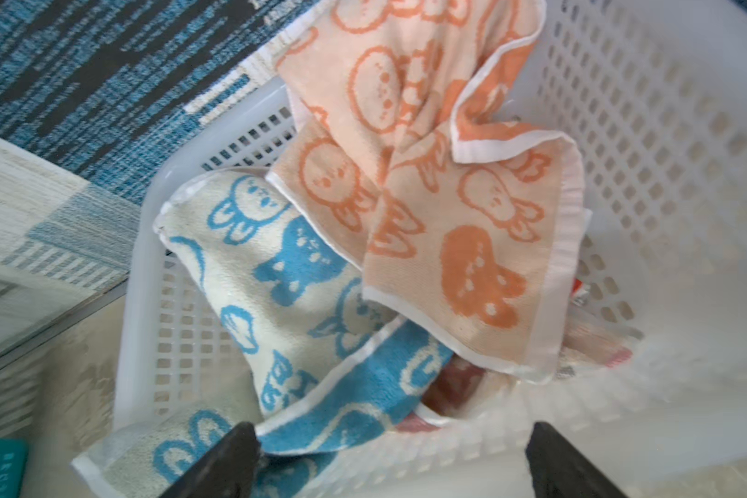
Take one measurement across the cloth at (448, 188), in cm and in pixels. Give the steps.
Actual size: about 20.3 cm
Edges: (279, 188), (582, 188)
Size in pixels = 582 - 279 = 303 px
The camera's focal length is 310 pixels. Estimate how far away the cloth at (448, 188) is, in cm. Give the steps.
Depth = focal length * actual size / size in pixels = 310 * 20.3 / 303 = 20.8 cm
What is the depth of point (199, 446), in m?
0.20
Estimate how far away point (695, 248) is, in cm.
15.1
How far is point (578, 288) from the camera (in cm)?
19.4
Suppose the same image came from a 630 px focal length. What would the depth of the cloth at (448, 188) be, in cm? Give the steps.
Depth = focal length * actual size / size in pixels = 630 * 20.3 / 303 = 42.2 cm
